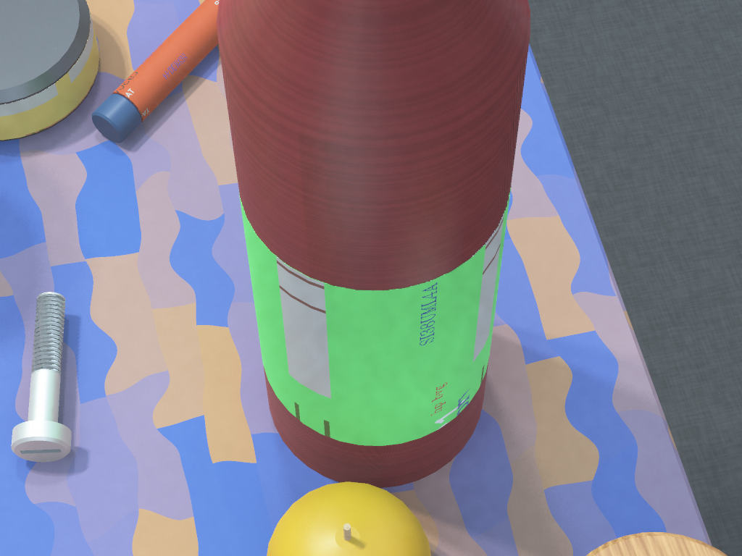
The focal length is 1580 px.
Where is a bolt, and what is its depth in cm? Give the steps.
Location: (45, 388)
Endpoints: (40, 461), (49, 291)
Size in the image = √((49 − 40)² + (461 − 291)²) = 170 px
Actual size ≈ 7.1 cm
Distance = focal length × actual size / size in the image = 1580 × 7.1 / 170 = 66.0 cm
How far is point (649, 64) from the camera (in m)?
1.745
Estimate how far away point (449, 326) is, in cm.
52.1
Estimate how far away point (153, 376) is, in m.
0.645
